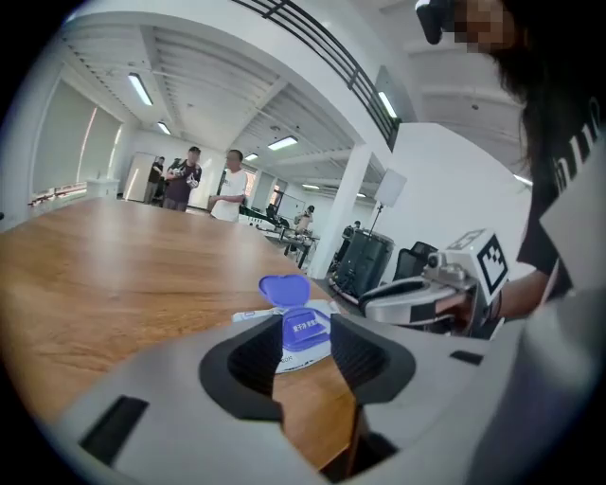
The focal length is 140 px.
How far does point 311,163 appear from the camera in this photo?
418.8 cm

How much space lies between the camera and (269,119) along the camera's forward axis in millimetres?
2435

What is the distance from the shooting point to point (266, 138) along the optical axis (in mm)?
3412

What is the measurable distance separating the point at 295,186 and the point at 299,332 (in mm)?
6293

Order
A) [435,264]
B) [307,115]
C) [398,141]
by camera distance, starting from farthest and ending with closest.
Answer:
[398,141]
[307,115]
[435,264]

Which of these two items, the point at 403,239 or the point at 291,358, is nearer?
the point at 291,358

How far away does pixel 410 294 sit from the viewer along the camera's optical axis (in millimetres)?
132

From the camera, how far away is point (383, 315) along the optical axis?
0.13m

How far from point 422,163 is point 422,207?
919 mm

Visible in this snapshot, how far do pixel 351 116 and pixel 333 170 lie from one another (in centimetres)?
266.4

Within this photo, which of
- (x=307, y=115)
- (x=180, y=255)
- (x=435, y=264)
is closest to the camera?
(x=435, y=264)

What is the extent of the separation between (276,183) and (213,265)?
20.313 feet

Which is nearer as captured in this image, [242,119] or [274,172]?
[242,119]

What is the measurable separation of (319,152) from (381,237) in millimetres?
2850

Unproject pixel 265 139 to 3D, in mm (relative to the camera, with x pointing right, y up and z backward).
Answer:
(-1149, 2932, -3472)

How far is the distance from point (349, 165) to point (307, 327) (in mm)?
2511

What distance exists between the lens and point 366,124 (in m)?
1.78

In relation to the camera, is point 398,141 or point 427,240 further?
point 398,141

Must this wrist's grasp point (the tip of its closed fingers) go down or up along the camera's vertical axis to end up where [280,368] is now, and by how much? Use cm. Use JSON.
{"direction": "down", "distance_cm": 10.7}

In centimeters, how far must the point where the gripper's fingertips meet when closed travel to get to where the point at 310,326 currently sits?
13.3

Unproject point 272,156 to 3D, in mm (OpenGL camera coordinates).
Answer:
(-1248, 3179, -4746)

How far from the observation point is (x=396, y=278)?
1375 mm

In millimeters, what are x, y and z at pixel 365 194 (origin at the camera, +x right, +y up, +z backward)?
(2007, 1609, -4450)

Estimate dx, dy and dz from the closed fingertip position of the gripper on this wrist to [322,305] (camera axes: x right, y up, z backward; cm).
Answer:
(2.7, -7.9, -17.6)

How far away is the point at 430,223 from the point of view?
2.01m

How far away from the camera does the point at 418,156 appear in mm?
2148

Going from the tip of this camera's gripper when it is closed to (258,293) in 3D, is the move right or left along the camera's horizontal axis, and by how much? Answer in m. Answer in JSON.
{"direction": "left", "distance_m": 0.116}
